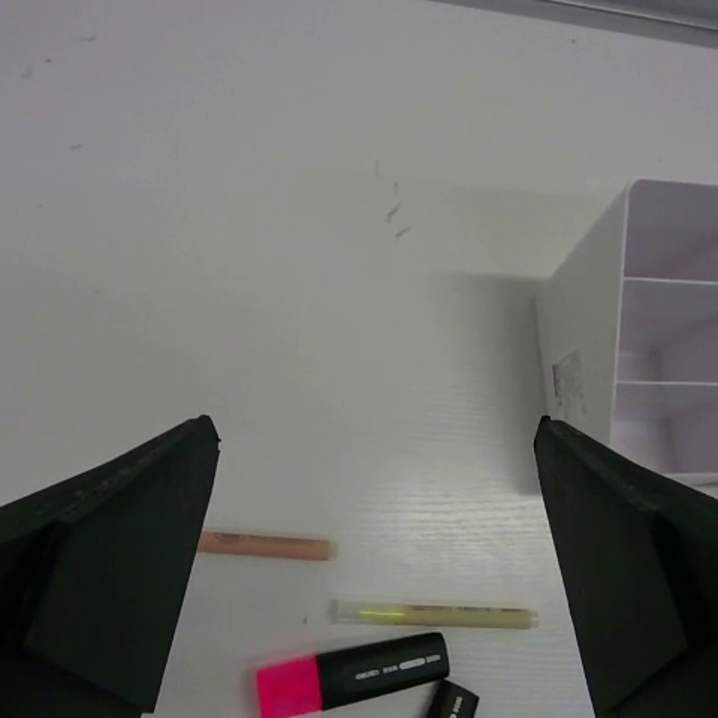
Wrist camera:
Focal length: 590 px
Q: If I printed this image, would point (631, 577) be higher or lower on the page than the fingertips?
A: Lower
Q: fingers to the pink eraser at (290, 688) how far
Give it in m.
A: 0.225 metres
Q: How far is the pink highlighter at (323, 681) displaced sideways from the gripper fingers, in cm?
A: Left: 3.4 centimetres
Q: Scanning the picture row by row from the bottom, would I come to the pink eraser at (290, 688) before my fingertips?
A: Yes
